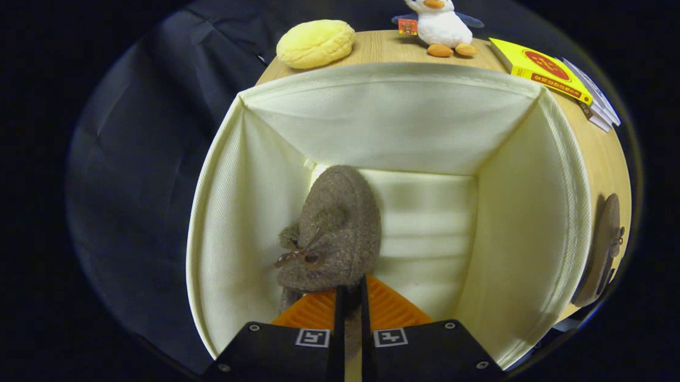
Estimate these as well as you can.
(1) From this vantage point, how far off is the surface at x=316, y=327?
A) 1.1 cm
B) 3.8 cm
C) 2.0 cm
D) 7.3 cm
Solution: D
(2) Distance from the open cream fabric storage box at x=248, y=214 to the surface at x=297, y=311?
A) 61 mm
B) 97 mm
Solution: B
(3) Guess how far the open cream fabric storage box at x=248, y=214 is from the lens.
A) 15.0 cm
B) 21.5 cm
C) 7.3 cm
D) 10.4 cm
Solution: A
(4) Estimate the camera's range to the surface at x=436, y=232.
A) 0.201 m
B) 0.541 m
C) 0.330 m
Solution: A
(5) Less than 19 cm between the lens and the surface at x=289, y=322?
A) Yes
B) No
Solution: A
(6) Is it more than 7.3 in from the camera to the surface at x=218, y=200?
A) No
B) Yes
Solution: A
